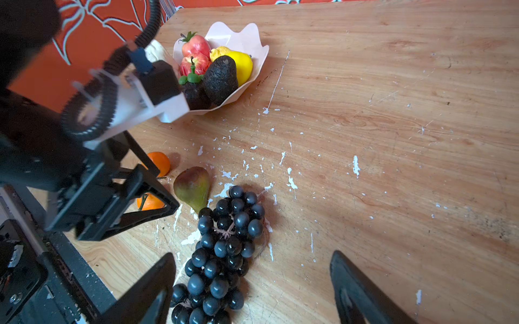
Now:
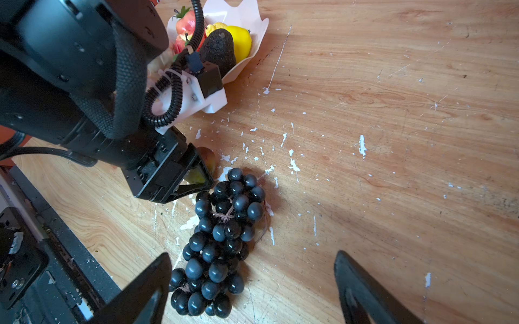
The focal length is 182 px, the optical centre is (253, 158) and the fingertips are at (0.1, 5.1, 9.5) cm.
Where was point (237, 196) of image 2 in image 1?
[238, 213]
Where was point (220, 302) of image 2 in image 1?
[221, 319]
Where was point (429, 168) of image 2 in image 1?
[418, 188]
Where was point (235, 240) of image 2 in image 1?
[236, 257]
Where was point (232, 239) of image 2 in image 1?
[233, 255]
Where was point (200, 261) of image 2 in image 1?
[202, 277]
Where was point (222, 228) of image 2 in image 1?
[223, 244]
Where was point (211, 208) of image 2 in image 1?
[213, 225]
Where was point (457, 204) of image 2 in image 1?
[444, 223]
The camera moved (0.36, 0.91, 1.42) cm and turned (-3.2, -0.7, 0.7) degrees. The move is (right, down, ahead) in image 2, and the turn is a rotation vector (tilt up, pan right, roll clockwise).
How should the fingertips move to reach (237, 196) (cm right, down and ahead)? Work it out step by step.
Match in image 1: (238, 213)
Lens distortion: small
With the camera's turn undone = (238, 213) rotated by (3.2, 0.7, -0.7) degrees = (241, 202)
Disparity in y = 202 - 196 = 6 px, too small to triangulate
Estimated depth ~ 20.2 cm
Right of the camera ~ -1.8 cm
Down from the camera ~ 3.9 cm
From the fingertips = (right, down, depth) - fingertips = (-1.8, 3.9, 20.2) - (0.1, 5.1, 9.5) = (-1.9, -1.2, 10.7) cm
Is that point where the fingertips would close? no
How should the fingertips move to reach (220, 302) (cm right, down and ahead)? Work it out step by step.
Match in image 1: (221, 319)
Lens distortion: small
With the camera's turn undone = (221, 319) rotated by (3.2, 0.7, -0.7) degrees = (227, 302)
Disparity in x = 227 - 220 = 7 px, too small to triangulate
Estimated depth ~ 18.4 cm
Right of the camera ~ -3.3 cm
Down from the camera ~ 13.7 cm
From the fingertips = (right, down, depth) - fingertips = (-3.3, 13.7, 18.4) - (0.1, 5.1, 9.5) = (-3.4, 8.6, 8.9) cm
Is that point where the fingertips would close? no
